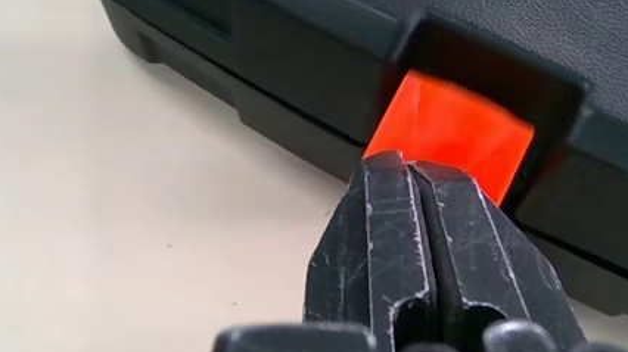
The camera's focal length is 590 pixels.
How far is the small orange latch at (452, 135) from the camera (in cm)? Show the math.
Physical size: about 2.8 cm
Opposite edges: (385, 111), (521, 160)
Size in the image = sqrt((521 - 385)^2 + (160 - 111)^2) = 145 px
Distance = focal length * physical size / size in the image = 590 * 2.8 / 145 = 11.4 cm
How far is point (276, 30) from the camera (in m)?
0.127
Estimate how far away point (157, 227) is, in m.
0.146
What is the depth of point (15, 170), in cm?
14.9
